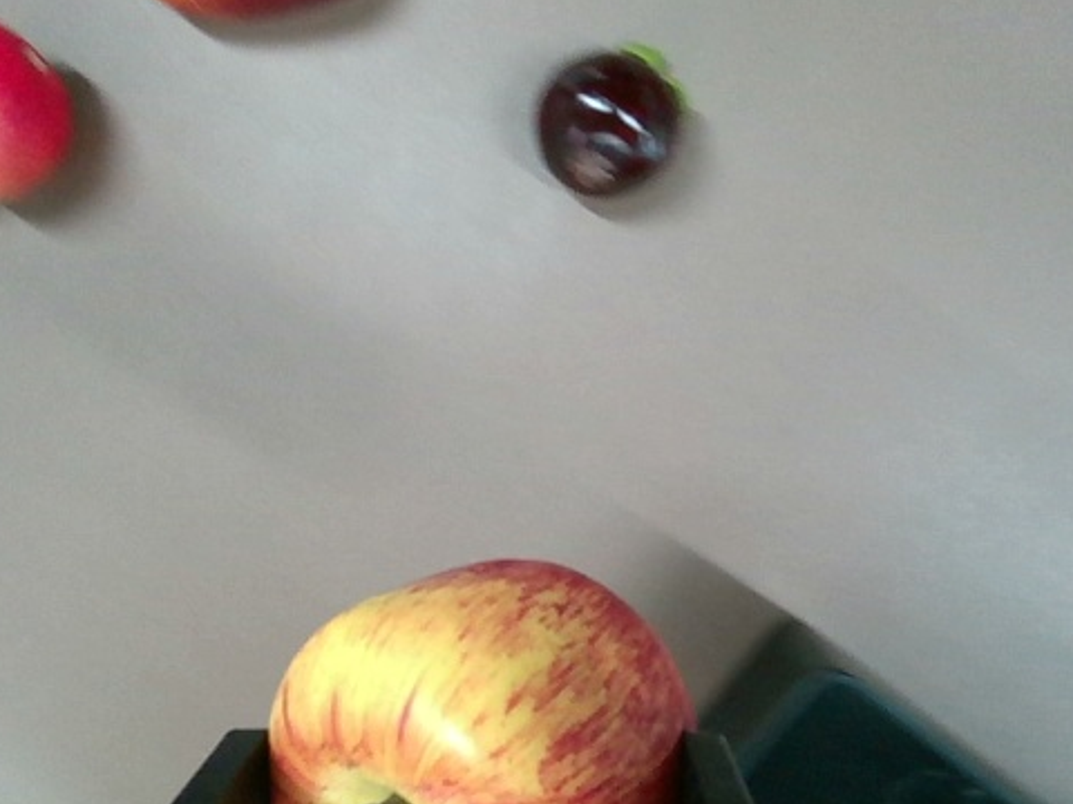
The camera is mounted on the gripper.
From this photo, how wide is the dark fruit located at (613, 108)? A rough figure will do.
about 0.06 m
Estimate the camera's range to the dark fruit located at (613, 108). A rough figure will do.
about 0.35 m
